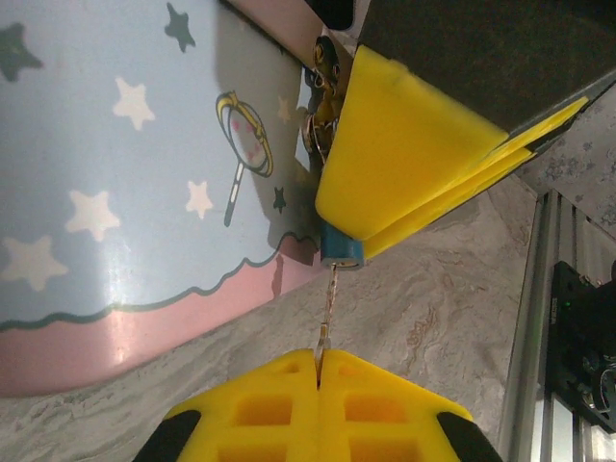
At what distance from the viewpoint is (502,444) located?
0.880ft

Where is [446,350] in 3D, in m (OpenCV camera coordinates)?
(0.104, 0.093, 0.295)

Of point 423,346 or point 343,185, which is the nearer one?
point 343,185

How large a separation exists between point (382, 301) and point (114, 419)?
0.634ft

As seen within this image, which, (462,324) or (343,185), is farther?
(462,324)

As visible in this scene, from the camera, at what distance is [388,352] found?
26.8 cm

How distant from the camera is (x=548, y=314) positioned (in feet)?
1.286

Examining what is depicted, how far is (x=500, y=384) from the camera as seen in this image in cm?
30.0

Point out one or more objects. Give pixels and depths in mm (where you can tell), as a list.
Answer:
- thin metal key (328, 313)
- pastel tin (125, 174)
- tiny blue padlock (343, 252): 90 mm

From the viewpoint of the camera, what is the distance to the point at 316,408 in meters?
0.065

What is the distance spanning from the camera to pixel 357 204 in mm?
84

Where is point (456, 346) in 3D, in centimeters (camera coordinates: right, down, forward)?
(11.6, 9.3, 30.3)

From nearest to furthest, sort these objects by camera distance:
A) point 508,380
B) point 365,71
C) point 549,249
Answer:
point 365,71 → point 508,380 → point 549,249

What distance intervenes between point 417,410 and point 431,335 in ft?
0.823

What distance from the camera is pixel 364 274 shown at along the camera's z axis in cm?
30.3

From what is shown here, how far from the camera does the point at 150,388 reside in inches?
7.37

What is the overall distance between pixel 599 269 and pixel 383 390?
584 mm

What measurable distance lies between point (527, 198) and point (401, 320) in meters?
0.381
